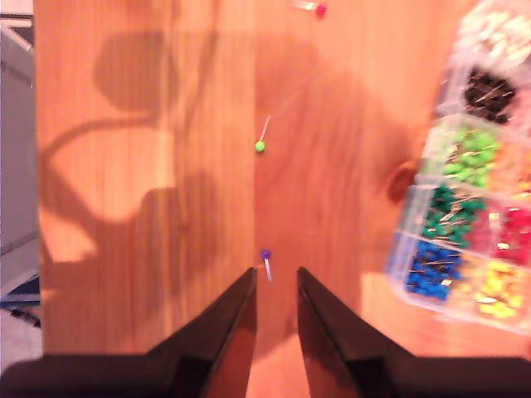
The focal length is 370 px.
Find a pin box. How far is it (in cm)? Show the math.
Position in the image: (460, 264)
Edges: (459, 29), (459, 317)
Size in pixels = 317 − 29 = 288 px
Actual size ≈ 12.1 cm
Depth = focal length × actual size / size in pixels = 370 × 12.1 / 288 = 15.5 cm
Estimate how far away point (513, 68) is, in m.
0.15
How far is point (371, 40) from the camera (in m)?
0.16
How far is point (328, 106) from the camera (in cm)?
15.9
